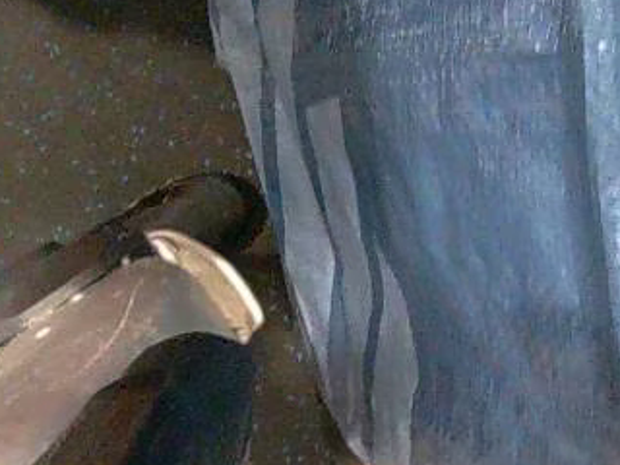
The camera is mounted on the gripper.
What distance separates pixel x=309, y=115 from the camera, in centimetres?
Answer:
28.1
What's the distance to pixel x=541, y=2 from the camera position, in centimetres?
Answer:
13.9
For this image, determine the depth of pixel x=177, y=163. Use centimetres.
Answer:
61.8
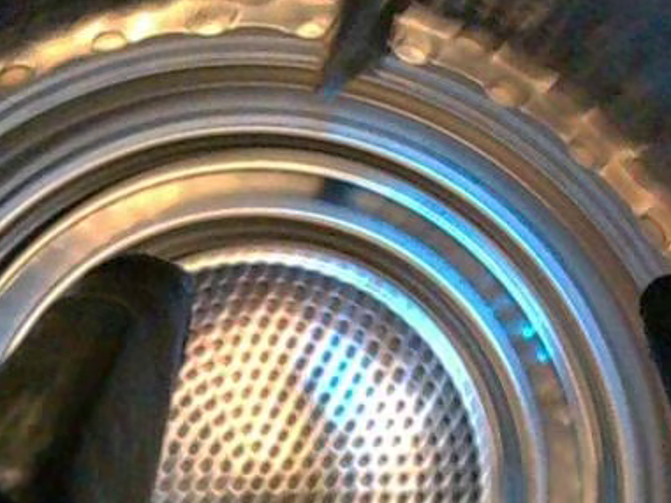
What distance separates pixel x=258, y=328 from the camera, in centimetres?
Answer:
47.8
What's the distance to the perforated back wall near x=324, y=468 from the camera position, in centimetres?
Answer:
45.8
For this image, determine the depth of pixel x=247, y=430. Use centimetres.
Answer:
46.2
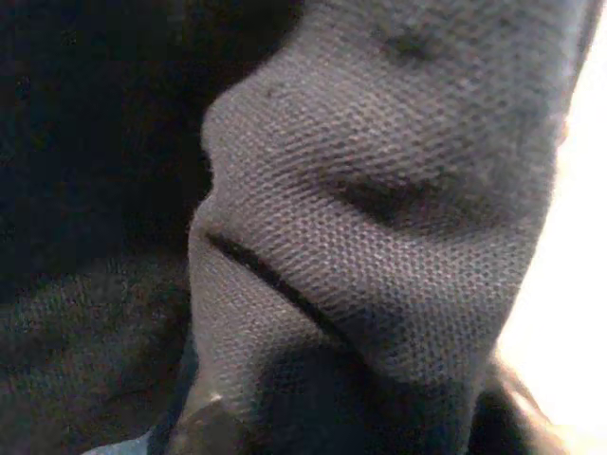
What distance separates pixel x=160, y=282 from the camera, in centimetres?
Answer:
7.5
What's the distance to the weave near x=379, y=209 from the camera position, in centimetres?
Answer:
5.5
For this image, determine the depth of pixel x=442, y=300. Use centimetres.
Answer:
5.4
